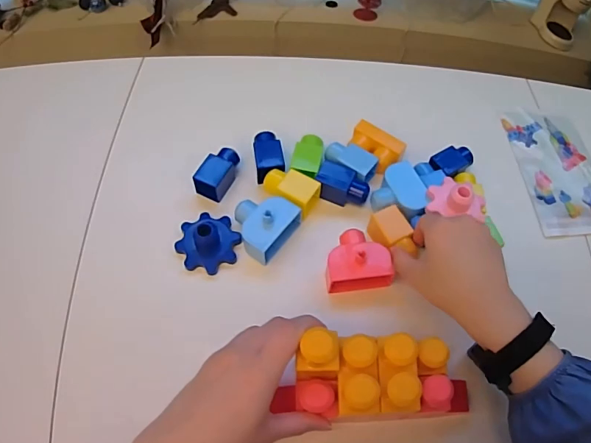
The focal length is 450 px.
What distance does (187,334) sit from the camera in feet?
1.360

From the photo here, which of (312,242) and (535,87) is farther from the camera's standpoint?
(535,87)

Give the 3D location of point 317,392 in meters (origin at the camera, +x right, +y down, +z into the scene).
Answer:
(0.015, 0.130, 0.327)

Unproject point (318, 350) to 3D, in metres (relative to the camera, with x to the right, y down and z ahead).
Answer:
(0.015, 0.090, 0.307)

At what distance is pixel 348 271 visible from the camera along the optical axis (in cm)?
41.9

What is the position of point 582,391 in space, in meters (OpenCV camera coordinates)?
(0.213, 0.131, 0.274)

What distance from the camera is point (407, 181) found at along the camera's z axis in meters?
0.478

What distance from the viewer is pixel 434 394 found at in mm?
321

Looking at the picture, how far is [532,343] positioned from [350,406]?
0.491 ft

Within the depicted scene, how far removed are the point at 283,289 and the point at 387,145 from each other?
0.200 metres

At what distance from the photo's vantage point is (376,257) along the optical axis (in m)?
0.425

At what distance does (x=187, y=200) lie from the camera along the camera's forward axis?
1.594ft

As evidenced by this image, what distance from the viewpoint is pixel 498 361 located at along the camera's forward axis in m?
0.321

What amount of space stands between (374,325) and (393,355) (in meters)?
0.108

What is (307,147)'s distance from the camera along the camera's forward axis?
50.0 centimetres

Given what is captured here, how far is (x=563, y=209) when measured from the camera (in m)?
0.498

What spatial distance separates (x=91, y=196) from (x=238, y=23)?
918 millimetres

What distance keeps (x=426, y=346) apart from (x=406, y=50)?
1.154 meters

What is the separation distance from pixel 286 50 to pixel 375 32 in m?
0.270
